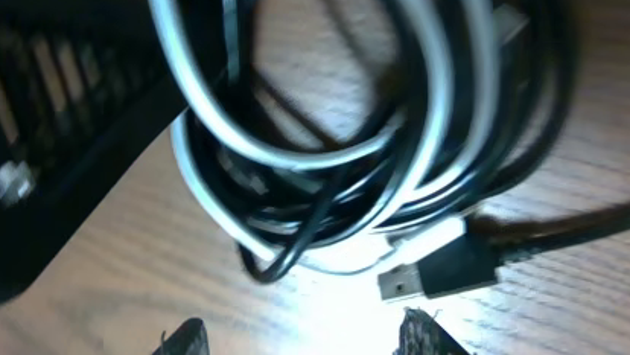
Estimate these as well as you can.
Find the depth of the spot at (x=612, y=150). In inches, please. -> 4.9 inches
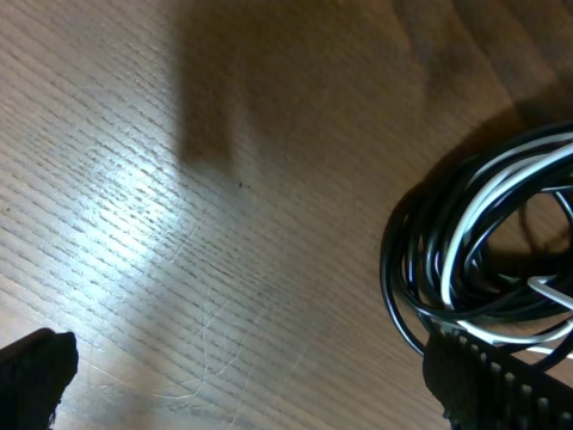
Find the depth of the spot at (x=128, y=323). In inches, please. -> 6.8 inches
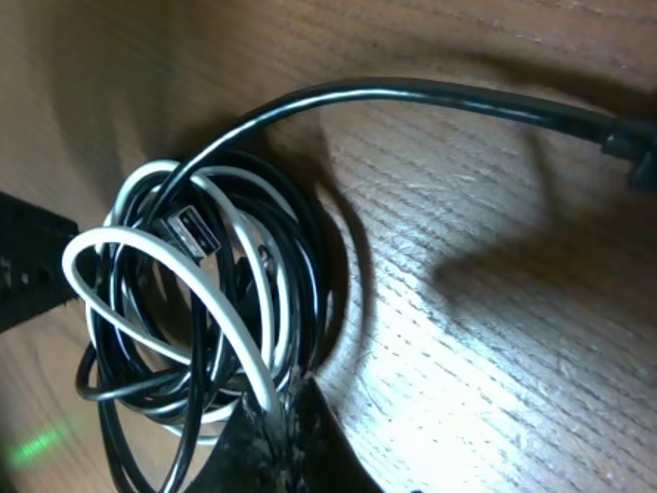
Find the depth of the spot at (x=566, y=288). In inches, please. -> 4.0 inches
